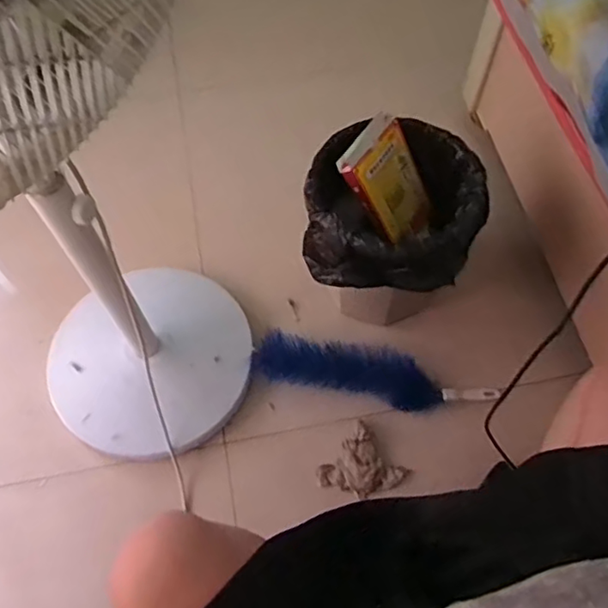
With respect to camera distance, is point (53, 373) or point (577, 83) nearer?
point (577, 83)

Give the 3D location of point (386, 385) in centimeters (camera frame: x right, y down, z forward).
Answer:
(14.0, 13.8, 99.9)

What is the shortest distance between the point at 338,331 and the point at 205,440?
12.32 inches

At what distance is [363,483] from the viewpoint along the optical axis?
923 mm

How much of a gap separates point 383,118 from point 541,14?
0.844 feet

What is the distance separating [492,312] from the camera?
1022mm

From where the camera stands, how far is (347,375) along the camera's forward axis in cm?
100.5

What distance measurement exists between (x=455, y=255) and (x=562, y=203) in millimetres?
407

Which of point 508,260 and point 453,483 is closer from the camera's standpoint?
point 453,483

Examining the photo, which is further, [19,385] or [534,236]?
[534,236]

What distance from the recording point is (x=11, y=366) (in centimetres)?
104.5

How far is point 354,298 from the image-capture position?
108.3 centimetres

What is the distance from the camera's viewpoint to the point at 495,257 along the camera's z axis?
3.979ft

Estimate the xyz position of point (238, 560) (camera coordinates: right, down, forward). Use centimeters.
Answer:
(-5.8, 22.4, 51.3)

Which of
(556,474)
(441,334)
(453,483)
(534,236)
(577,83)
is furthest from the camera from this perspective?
(534,236)

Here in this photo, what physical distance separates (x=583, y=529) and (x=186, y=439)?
0.590 metres

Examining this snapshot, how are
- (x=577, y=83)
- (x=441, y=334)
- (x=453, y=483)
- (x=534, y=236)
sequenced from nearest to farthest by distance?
(x=577, y=83), (x=453, y=483), (x=441, y=334), (x=534, y=236)

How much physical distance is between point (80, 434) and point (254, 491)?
29.7 centimetres

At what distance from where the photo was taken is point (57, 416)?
0.978 metres

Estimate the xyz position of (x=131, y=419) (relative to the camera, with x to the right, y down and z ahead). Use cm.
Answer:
(-27.7, 18.6, 94.1)

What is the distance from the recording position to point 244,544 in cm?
53.4

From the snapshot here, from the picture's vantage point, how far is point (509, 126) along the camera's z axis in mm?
1256

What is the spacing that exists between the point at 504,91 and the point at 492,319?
550 mm
